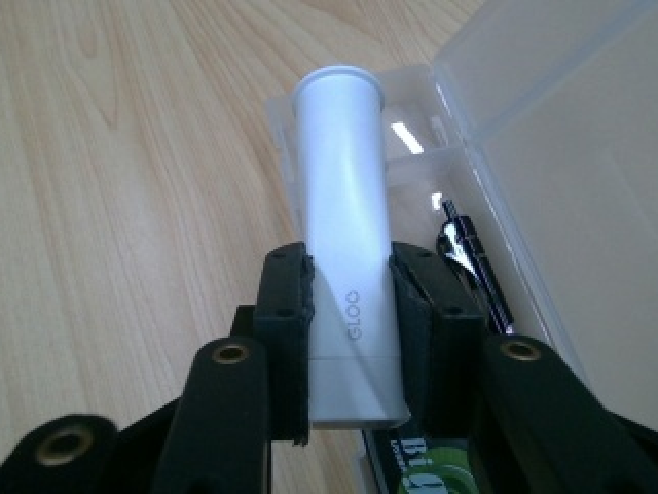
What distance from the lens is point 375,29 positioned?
0.729ft

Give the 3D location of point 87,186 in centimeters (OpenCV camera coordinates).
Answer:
(-10.7, -2.7, 19.2)

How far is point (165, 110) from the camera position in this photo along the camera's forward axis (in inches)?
8.14

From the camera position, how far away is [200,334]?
0.167m

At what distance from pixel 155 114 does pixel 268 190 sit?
69 mm

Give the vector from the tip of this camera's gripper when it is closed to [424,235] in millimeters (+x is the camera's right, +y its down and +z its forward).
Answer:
(34, -11, 68)

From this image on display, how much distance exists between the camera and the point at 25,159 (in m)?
0.198

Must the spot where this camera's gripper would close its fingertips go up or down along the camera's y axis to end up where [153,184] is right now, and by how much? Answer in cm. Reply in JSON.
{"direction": "up", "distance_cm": 3.4}

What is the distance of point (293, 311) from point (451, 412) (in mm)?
31

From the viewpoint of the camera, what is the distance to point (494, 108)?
0.198 meters

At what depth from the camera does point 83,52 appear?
221 mm

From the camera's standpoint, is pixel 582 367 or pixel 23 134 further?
pixel 23 134

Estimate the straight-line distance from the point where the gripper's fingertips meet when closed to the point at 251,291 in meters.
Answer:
0.070

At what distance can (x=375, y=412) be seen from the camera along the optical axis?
0.081 meters

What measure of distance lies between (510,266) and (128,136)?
17.4 cm

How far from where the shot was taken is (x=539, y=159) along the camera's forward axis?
0.612ft

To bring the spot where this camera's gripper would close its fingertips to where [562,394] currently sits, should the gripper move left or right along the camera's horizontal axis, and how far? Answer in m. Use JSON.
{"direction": "right", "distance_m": 0.027}

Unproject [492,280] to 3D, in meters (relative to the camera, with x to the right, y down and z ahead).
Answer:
(0.060, 0.013, 0.168)

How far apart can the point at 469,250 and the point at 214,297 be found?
100mm

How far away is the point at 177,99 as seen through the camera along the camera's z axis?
20.9 cm

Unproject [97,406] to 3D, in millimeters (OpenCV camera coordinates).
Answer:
(-84, 58, 158)

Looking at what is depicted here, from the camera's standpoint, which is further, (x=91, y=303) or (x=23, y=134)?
(x=23, y=134)

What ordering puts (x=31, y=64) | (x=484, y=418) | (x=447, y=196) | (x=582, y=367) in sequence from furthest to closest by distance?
(x=31, y=64), (x=447, y=196), (x=582, y=367), (x=484, y=418)

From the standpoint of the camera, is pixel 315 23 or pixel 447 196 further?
pixel 315 23

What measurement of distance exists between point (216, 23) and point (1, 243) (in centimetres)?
14.7

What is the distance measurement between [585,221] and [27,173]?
23.7 cm

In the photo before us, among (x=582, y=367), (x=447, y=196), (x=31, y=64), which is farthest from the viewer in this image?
(x=31, y=64)
